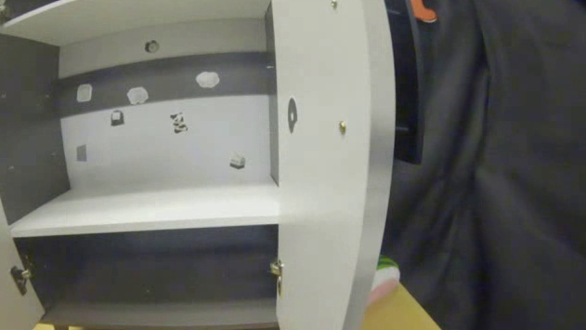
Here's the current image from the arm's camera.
estimated depth of the spot at (271,134):
63.6 cm
range to the spot at (355,247):
17.3 cm
the spot at (271,134) distance from the spot at (247,95):
12.1 cm
